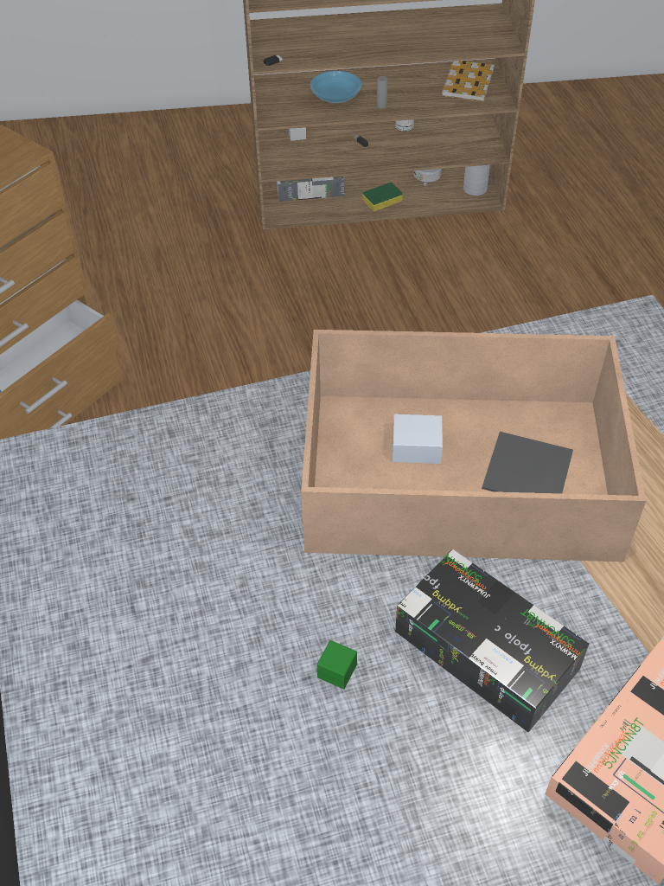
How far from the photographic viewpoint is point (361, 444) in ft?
4.430

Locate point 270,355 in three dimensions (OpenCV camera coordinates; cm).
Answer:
(-16.0, -22.7, 268.9)

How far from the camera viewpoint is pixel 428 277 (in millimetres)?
2879

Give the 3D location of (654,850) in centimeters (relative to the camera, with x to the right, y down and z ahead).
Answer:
(30.2, 38.1, 97.2)

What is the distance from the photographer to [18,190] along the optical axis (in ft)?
7.025

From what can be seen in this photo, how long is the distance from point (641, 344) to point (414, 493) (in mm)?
509

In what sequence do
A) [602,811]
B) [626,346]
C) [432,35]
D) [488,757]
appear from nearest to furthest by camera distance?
[602,811] < [488,757] < [626,346] < [432,35]

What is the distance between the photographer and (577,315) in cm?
150.9

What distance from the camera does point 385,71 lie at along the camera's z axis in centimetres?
294.3

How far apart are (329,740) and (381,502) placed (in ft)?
0.861

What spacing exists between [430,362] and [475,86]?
5.821ft

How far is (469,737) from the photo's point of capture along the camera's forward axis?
3.587ft

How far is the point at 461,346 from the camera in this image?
1.324m

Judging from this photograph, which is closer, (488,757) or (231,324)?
(488,757)

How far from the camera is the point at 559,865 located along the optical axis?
100.8 centimetres

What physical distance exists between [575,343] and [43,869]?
2.802 feet

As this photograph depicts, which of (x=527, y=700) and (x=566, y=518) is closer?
(x=527, y=700)
